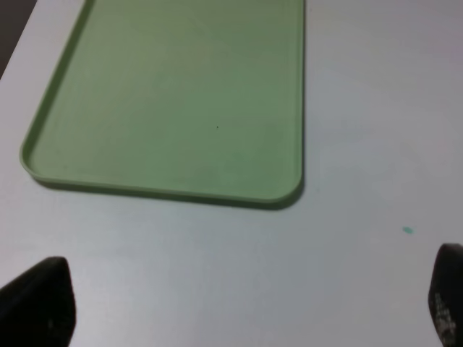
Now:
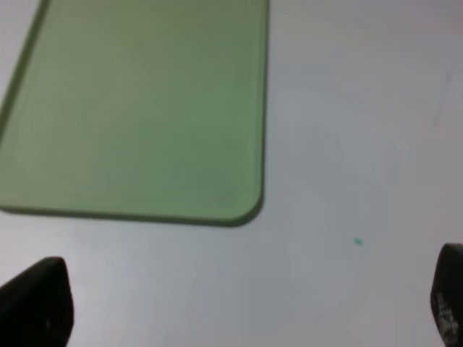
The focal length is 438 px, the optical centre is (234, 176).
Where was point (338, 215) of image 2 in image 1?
[384, 202]
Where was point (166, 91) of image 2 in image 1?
[206, 81]
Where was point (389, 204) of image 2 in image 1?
[438, 192]
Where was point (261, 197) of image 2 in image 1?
[302, 182]
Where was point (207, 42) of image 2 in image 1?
[248, 38]
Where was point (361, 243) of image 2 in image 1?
[409, 230]
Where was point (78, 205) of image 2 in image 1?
[118, 183]
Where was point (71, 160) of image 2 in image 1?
[113, 142]
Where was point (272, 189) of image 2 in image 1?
[313, 175]
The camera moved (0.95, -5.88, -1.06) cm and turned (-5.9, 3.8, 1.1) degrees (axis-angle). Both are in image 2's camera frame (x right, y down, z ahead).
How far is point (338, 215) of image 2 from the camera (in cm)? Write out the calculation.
Same point in image 1: (384, 202)
Lens distortion: small
Without the rotation = (384, 202) rotated by (5.9, -3.8, -1.1) degrees = (352, 154)
Shift in y = 154 - 215 = -61 px
Pixels from centre = 154 - 176 = -22 px
Depth = (focal length · move down - pixels from centre · move ahead) / shift = (438 · (-5.88) - (-22) · (-1.06)) / (-61) = (-2575.44 - 23.32) / (-61) = -2598.76 / (-61) = 42.6 cm
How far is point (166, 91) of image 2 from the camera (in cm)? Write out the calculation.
Same point in image 1: (206, 81)
Lens distortion: small
Without the rotation = (206, 81) rotated by (5.9, -3.8, -1.1) degrees = (173, 33)
Shift in y = 33 - 91 = -58 px
Pixels from centre = 33 - 176 = -143 px
Depth = (focal length · move down - pixels from centre · move ahead) / shift = (438 · (-5.88) - (-143) · (-1.06)) / (-58) = (-2575.44 - 151.58) / (-58) = -2727.02 / (-58) = 47.0 cm
